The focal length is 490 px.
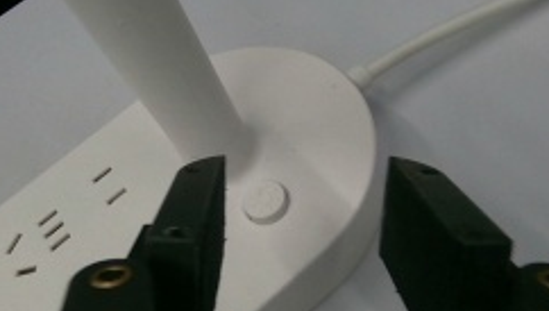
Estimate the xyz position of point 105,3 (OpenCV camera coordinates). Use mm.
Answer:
(-35, -32, 101)

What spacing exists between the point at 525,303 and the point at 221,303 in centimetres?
9.4

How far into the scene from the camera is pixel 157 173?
172 millimetres

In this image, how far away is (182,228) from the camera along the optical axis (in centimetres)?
7.5

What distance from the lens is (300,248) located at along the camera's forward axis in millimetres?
144

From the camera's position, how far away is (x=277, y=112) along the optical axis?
6.83 inches

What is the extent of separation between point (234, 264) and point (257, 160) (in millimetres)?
36

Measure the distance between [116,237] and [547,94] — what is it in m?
0.163

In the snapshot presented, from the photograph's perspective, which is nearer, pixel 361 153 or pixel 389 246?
pixel 389 246

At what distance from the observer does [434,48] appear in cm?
21.1

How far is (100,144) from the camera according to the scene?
7.41 inches

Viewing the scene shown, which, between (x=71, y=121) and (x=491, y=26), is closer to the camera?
(x=491, y=26)

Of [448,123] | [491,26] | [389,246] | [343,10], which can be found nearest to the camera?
[389,246]

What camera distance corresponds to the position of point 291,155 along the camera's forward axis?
0.162 metres

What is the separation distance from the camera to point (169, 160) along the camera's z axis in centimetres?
17.4

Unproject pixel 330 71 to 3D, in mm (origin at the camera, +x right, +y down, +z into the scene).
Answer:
(20, -30, 179)

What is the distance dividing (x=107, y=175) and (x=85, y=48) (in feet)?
0.426

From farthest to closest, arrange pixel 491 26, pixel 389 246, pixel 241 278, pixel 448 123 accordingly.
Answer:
pixel 491 26
pixel 448 123
pixel 241 278
pixel 389 246

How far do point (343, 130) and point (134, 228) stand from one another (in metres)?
0.076

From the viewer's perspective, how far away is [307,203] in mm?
151

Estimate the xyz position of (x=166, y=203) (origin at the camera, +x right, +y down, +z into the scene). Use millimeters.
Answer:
(-18, 8, 84)

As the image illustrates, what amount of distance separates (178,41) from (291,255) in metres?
0.068
